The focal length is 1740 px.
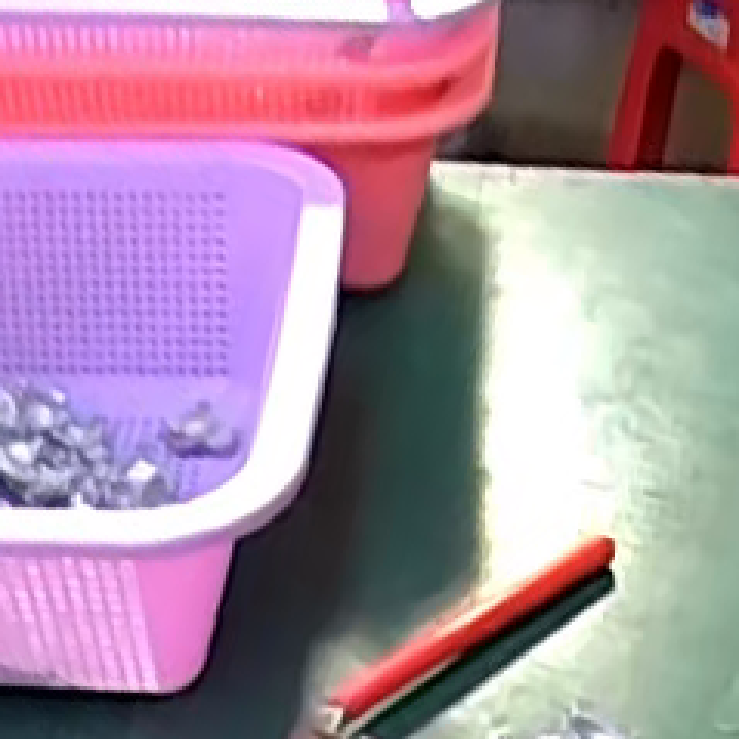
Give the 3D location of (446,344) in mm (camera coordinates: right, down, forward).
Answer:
(24, -7, 563)

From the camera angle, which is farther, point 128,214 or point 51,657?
point 128,214

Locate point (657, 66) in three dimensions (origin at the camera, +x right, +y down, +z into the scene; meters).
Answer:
(0.235, -0.248, 1.522)

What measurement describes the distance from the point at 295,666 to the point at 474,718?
49mm

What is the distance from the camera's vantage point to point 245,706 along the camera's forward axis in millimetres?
421

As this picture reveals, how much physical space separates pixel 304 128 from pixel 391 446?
0.321 ft

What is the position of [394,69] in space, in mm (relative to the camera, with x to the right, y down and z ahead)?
(6, -85, 514)

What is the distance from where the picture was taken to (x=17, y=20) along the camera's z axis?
1.653 ft

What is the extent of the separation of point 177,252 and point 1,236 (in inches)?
2.11

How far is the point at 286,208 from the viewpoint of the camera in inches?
19.34

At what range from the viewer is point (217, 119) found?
1.717 feet

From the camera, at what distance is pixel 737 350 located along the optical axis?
554mm

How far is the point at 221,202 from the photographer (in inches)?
19.68

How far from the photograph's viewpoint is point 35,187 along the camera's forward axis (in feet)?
1.664

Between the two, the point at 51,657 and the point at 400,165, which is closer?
the point at 51,657

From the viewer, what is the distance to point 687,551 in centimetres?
46.5

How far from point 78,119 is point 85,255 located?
0.042 m

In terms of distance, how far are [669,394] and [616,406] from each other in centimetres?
2.0

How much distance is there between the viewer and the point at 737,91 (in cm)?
149.3

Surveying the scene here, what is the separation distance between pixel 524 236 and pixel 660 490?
0.472ft
